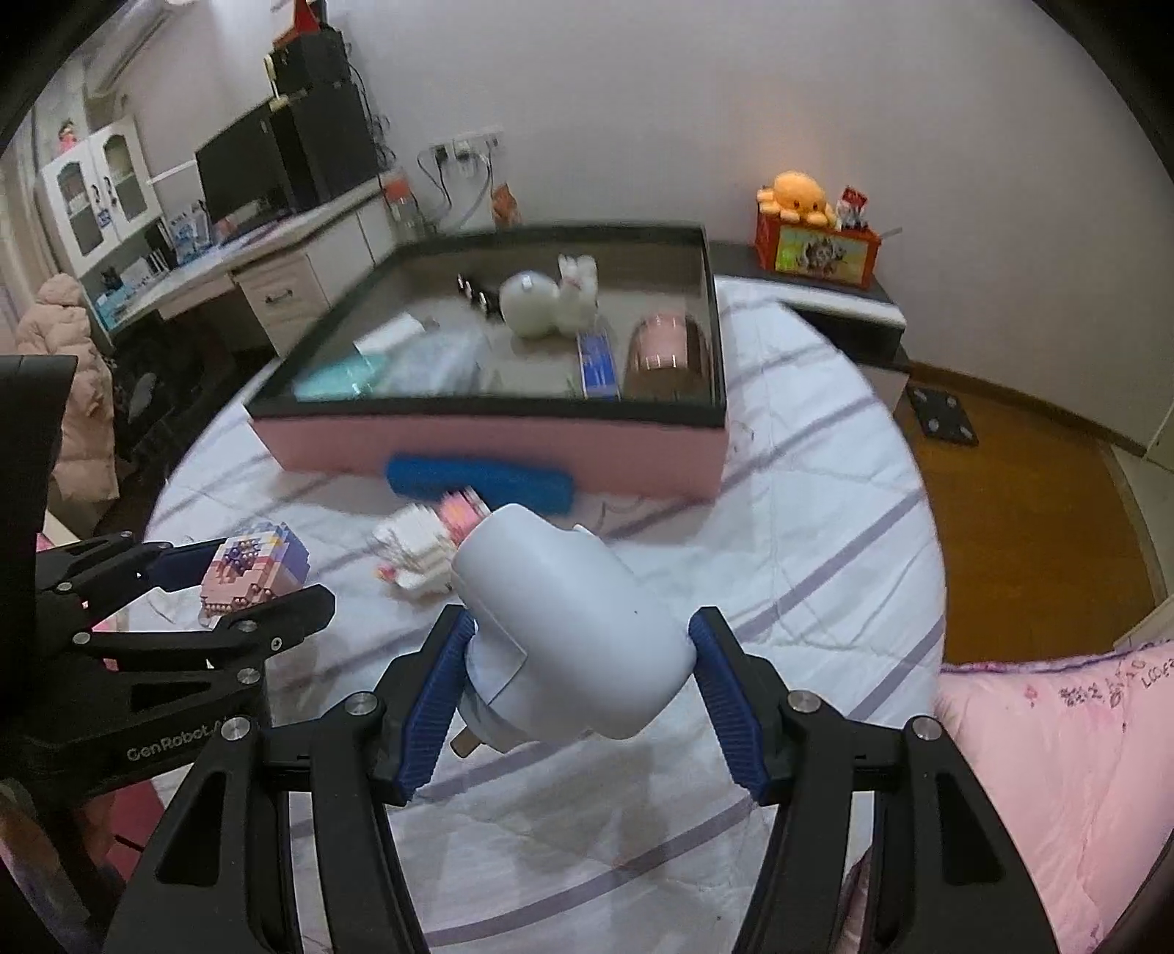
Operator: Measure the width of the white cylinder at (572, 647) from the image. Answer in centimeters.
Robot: 4.4 cm
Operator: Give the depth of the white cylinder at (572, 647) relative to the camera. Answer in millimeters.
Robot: 87 mm
